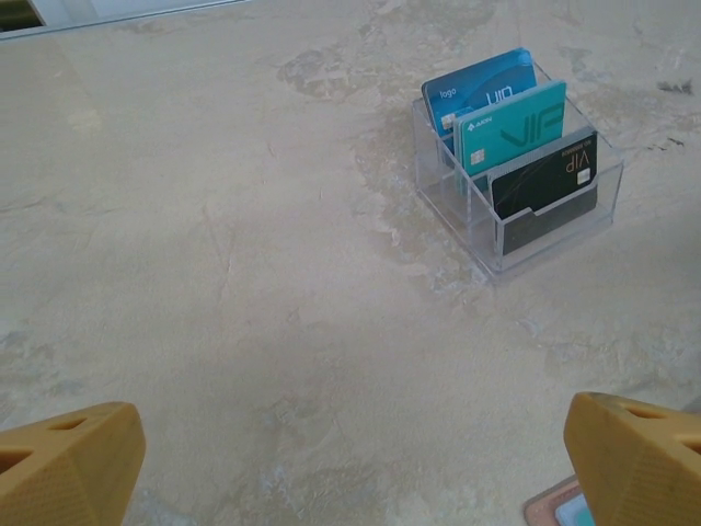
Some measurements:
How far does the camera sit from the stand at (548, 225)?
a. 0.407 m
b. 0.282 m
b. 0.282 m
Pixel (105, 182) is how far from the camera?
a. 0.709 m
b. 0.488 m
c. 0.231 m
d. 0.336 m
d. 0.336 m
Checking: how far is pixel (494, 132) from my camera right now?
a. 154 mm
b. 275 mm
b. 275 mm
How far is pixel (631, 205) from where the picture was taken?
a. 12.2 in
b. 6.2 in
a. 12.2 in
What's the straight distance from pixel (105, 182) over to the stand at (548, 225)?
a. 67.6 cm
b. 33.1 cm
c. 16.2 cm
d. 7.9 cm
b. 33.1 cm
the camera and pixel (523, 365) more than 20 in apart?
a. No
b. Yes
a. No
